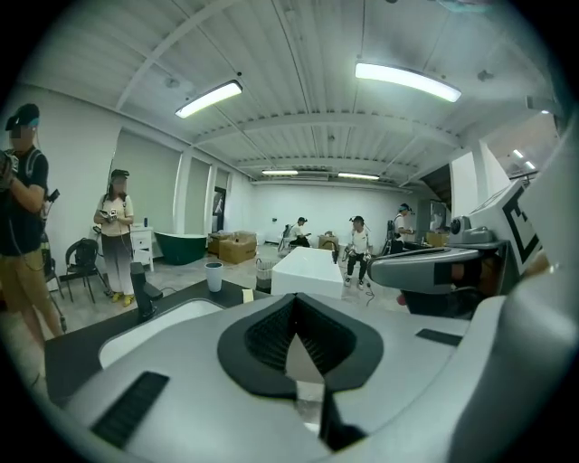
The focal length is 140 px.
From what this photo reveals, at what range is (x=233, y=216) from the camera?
4.720 metres

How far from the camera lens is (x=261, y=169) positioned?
461.6 centimetres

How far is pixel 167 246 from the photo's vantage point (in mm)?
2085

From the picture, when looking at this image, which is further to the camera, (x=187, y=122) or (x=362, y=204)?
(x=362, y=204)

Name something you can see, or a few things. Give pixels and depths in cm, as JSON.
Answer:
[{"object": "cup", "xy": [213, 277], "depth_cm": 54.7}]

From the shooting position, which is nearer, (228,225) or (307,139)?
(307,139)

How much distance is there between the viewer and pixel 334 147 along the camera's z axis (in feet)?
9.587

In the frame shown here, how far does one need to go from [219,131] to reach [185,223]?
2338 millimetres

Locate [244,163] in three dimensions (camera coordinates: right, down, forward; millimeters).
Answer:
(-1519, -2170, 4056)

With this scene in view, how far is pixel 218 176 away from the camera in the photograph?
3994 mm

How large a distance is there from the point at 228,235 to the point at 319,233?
3073 mm

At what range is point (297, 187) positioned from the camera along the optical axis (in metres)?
5.001

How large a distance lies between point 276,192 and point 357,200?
10.043ft

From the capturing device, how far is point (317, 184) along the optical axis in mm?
4738

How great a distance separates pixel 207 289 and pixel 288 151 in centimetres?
369.7

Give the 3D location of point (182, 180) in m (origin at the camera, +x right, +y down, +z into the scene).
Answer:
(-2.587, -1.174, 2.629)

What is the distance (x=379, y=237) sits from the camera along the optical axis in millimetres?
4455

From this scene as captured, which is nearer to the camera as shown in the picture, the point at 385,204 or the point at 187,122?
the point at 187,122
